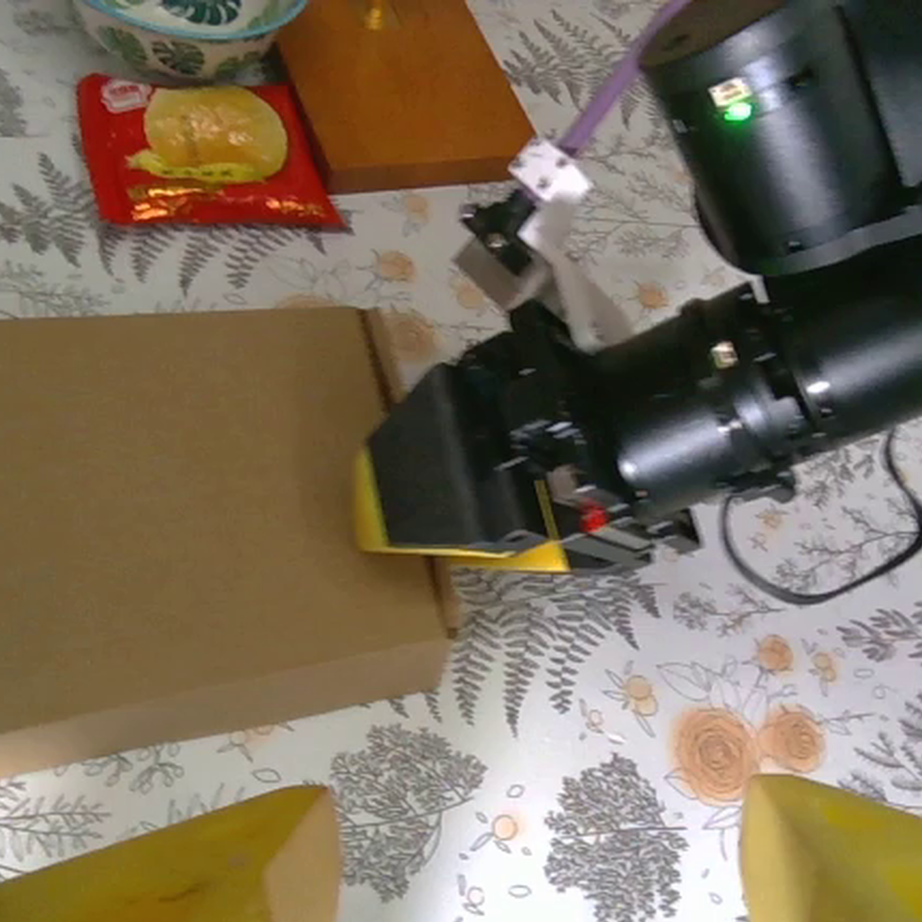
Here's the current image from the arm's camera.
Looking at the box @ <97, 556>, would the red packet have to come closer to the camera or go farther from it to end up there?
Closer.
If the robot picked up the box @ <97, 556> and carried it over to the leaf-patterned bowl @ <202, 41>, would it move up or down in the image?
Up.
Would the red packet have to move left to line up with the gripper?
No.
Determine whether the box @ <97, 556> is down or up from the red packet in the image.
Down.
